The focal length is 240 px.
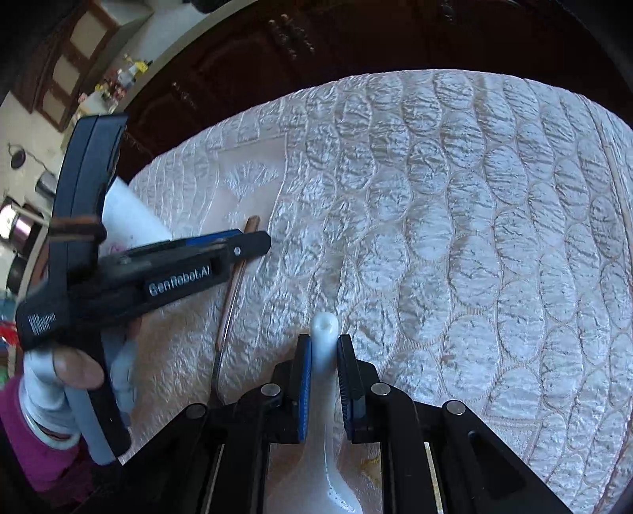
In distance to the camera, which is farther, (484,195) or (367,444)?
(484,195)

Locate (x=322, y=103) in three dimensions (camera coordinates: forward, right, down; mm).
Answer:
(168, 3, -152)

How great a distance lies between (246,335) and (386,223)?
0.119 meters

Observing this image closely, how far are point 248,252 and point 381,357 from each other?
0.110m

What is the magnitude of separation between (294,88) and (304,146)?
0.608m

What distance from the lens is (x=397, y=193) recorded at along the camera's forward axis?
0.499 feet

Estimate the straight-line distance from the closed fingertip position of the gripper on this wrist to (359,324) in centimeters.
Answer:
2.5

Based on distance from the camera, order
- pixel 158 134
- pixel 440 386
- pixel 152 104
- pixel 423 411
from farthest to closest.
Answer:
pixel 158 134, pixel 152 104, pixel 440 386, pixel 423 411

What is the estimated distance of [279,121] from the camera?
18.9 centimetres

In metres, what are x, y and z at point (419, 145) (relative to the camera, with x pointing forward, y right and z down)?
(0.143, 0.072, -0.096)

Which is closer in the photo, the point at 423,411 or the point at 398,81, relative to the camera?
the point at 423,411

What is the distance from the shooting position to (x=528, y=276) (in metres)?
0.099

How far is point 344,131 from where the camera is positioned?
0.167 metres

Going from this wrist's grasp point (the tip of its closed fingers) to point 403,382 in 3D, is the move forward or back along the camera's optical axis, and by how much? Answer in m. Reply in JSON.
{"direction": "back", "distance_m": 0.021}

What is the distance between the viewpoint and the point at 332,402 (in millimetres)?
114

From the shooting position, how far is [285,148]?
196mm

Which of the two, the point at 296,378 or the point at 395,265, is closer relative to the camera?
the point at 296,378

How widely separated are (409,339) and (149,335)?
0.247 m

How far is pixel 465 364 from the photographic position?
99 mm

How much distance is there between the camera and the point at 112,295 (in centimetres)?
7.0

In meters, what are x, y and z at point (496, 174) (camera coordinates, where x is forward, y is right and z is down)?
(0.118, 0.117, -0.071)

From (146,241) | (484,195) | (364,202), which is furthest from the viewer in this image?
(146,241)

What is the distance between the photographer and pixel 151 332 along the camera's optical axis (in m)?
0.210

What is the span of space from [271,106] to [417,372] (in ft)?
0.828

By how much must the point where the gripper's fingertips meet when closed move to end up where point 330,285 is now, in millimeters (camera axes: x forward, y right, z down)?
(19, 6, -34)

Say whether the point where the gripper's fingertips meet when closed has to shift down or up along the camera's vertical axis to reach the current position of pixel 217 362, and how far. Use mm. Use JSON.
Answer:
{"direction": "down", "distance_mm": 22}

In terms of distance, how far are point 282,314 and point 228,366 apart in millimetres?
54
